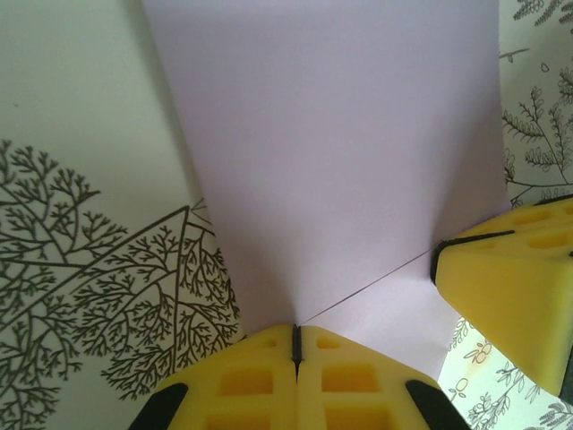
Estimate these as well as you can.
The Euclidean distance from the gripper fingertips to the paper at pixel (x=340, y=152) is 52 mm.
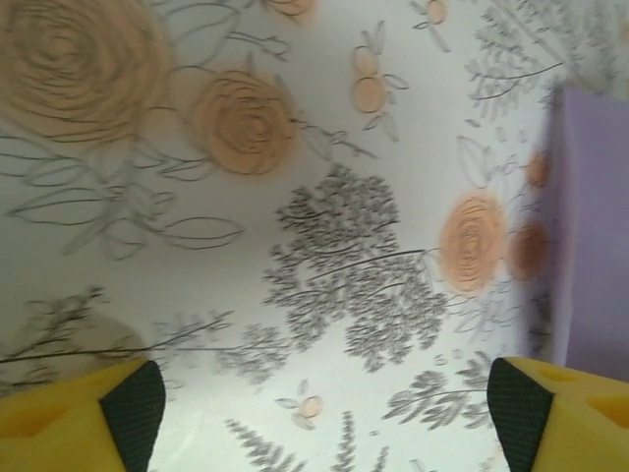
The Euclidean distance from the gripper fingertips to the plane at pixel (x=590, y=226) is 173 mm.
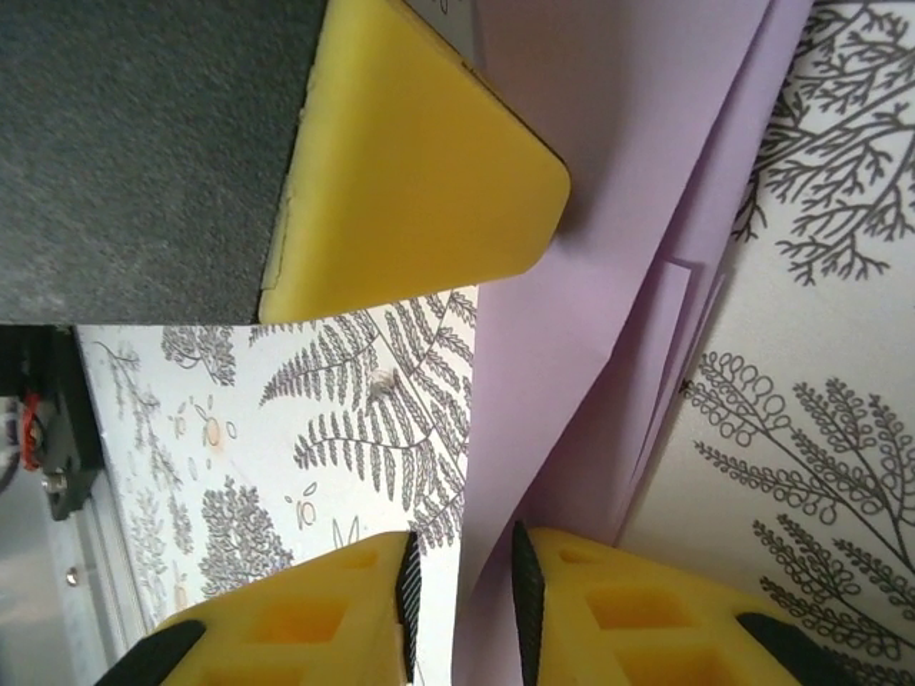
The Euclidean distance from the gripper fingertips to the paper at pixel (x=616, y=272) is 52 mm.
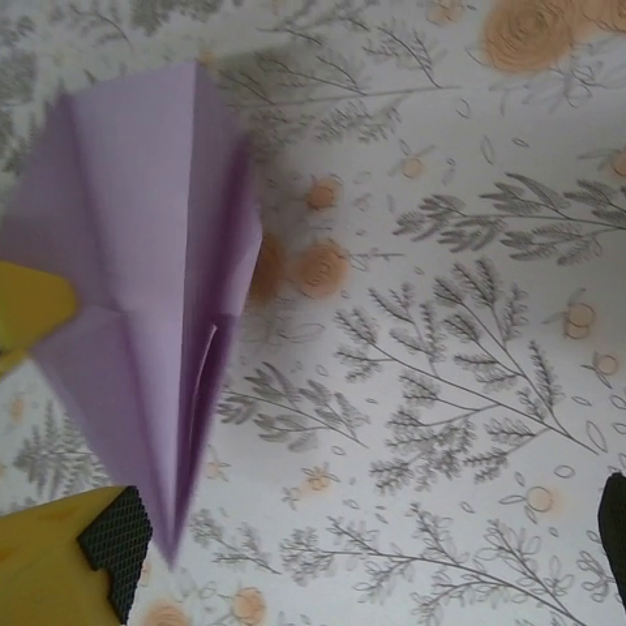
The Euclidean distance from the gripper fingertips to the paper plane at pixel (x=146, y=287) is 152 mm.
